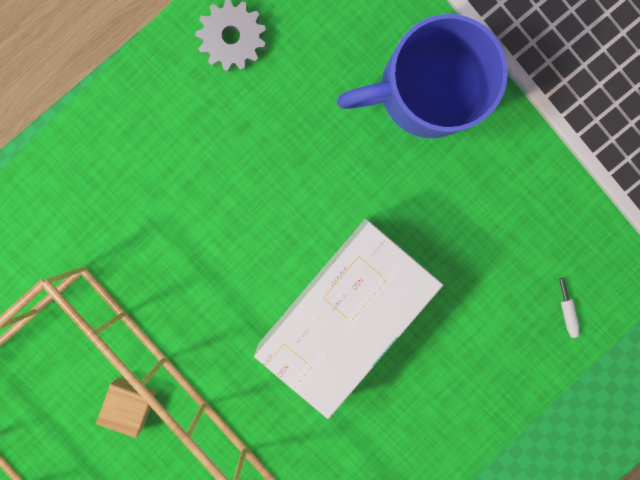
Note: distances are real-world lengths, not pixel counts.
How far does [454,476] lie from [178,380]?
0.748ft

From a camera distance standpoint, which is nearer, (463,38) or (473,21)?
(473,21)

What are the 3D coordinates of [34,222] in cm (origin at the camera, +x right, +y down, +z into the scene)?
(-22.1, -1.4, 86.5)

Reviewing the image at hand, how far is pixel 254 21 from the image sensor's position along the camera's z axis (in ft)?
2.748

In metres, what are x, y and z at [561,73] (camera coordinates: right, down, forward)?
(0.182, -0.125, 0.843)

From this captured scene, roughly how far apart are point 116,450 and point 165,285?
0.443ft

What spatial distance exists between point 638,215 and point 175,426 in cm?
38.2

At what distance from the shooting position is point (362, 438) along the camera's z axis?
873mm

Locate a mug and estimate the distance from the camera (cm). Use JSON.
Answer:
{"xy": [438, 78], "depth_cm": 85.6}

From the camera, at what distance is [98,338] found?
2.445 feet

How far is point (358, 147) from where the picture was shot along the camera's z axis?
0.862 meters

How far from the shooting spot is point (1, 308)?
2.848 ft

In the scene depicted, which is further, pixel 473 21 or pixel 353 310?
pixel 353 310

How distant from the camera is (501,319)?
2.851 feet

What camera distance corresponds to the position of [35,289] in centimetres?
74.3

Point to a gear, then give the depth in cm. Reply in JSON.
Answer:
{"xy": [224, 24], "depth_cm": 83.8}

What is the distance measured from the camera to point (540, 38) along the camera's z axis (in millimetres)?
844

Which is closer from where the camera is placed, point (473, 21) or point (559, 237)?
point (473, 21)

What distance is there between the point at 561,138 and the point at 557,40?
7.4 cm
